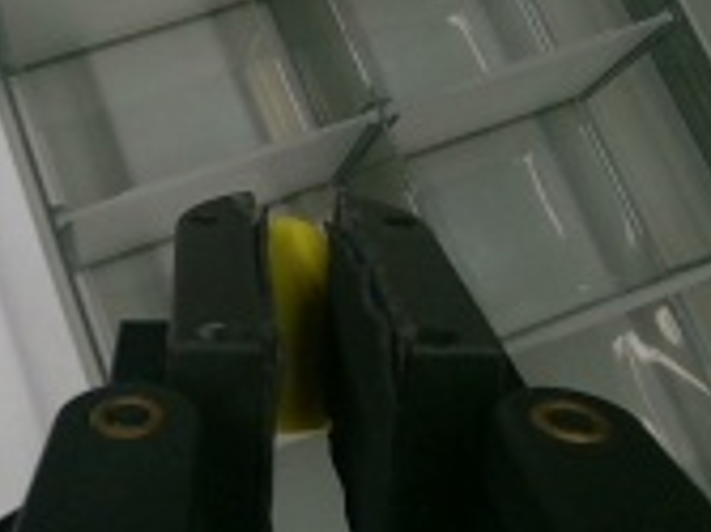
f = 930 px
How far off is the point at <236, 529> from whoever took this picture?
69 mm.

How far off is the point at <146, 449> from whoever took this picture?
58 mm.

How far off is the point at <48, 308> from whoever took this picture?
193 mm.

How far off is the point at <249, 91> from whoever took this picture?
211 mm.

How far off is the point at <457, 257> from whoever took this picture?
215 mm.

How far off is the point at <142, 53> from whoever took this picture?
207 mm.

